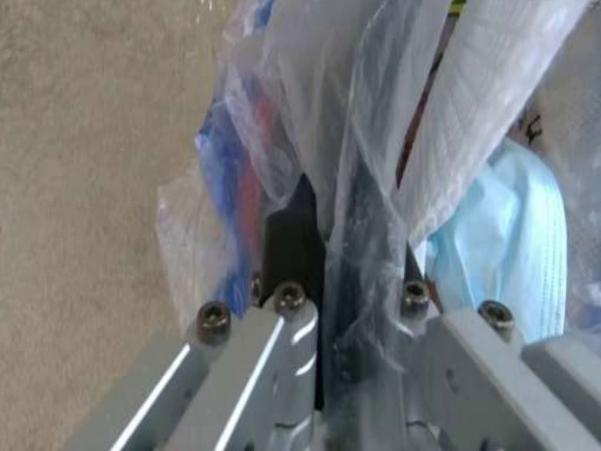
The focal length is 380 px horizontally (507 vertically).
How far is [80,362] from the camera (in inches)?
15.48

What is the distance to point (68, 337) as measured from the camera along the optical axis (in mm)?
389

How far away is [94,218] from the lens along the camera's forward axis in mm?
398

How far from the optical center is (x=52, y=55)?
375 mm

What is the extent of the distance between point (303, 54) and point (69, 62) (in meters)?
0.359

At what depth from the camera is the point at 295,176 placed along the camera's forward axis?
13.3 centimetres

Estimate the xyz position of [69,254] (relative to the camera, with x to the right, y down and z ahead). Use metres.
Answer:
(-0.240, 0.022, 0.389)

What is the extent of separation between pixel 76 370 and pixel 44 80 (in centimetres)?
22.6

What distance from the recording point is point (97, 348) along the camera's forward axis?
39.9 centimetres

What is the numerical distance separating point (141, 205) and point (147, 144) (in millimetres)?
52

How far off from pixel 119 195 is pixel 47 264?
0.286 feet

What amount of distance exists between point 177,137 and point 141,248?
10.1cm

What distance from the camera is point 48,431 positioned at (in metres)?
0.381

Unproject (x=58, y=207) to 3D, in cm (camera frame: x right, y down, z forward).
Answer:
(-25.0, -1.4, 38.5)

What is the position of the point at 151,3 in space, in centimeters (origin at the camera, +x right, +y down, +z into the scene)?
(-16.4, -18.3, 40.6)

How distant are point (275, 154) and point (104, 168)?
0.331m

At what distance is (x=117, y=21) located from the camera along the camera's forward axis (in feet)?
1.296

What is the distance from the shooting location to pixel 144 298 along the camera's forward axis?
41.8cm
